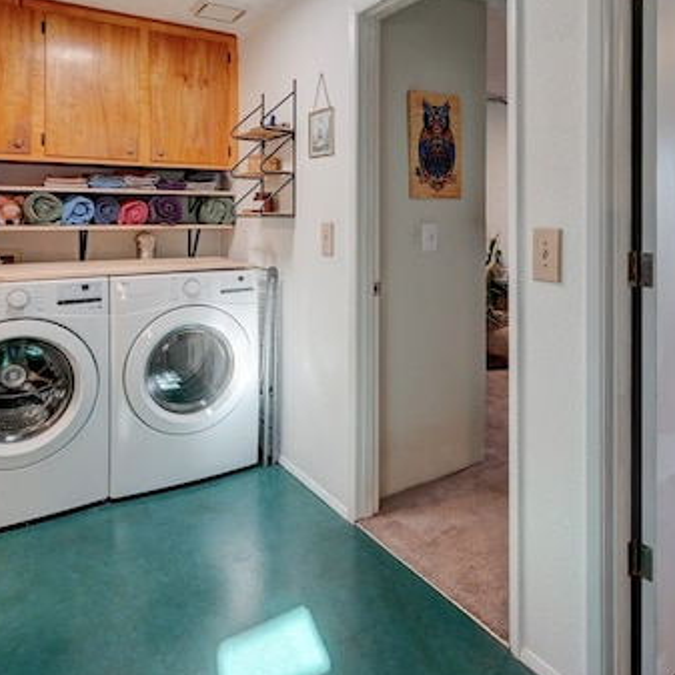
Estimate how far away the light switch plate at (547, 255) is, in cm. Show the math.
Edge pixels: (548, 228), (547, 283)
True size ~ 14.0 cm
Size in the image = sqrt((548 - 547)**2 + (283 - 228)**2) = 55 px
Focal length ~ 580 px
Distance = focal length * true size / size in the image = 580 * 14.0 / 55 = 147.6 cm
